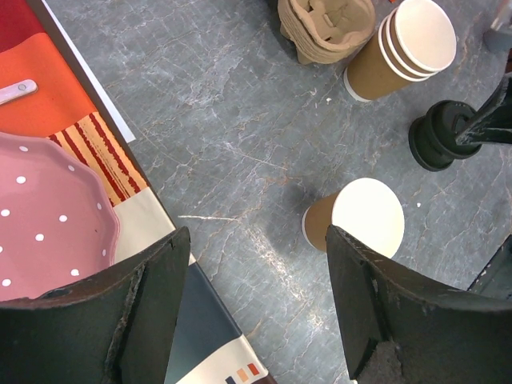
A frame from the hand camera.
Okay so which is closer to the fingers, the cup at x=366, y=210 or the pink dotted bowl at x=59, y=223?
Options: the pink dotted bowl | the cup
the cup
